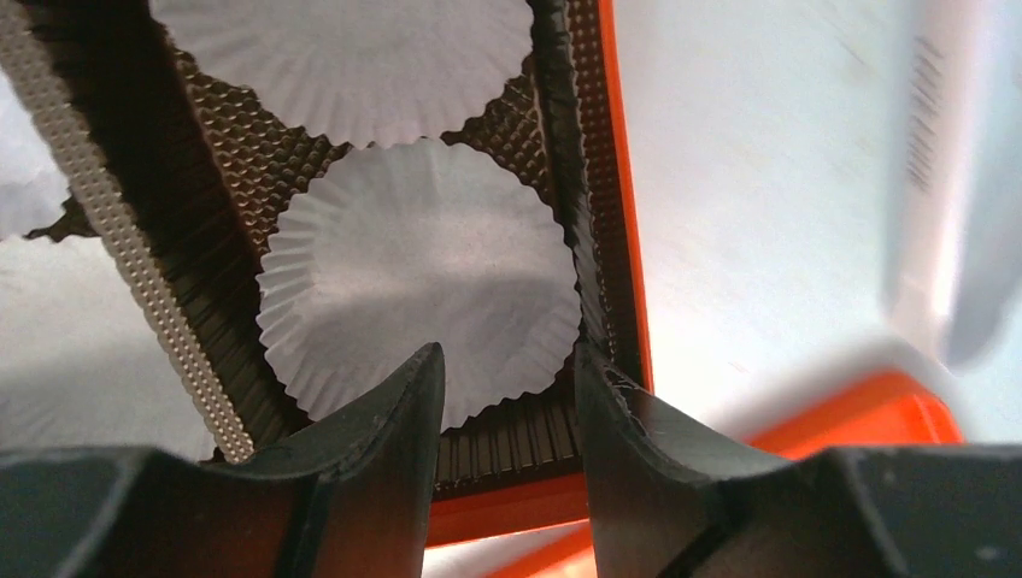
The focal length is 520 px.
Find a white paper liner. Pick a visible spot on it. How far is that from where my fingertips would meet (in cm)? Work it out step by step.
Where the fingertips would meet: pixel (508, 352), depth ≈ 14.9 cm
White paper liner: pixel (370, 71), depth ≈ 12.4 cm
Forward = object depth - fingertip depth = 12.4 - 14.9 = -2.5 cm
Right of the fingertips ≈ -3.3 cm
Down from the fingertips ≈ -7.1 cm
Distance = sqrt(forward^2 + right^2 + down^2) = sqrt((-2.5)^2 + (-3.3)^2 + (-7.1)^2) = 8.2 cm
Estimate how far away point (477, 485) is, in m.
0.142
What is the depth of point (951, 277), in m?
0.176
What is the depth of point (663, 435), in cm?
8.0
